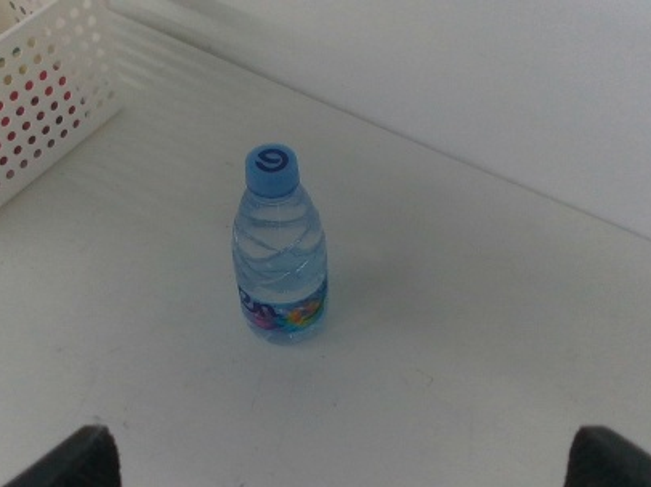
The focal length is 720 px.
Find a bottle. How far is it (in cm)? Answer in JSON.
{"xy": [279, 253], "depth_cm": 45.5}
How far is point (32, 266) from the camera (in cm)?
58.7
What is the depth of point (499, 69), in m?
0.567
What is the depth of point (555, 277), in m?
0.576
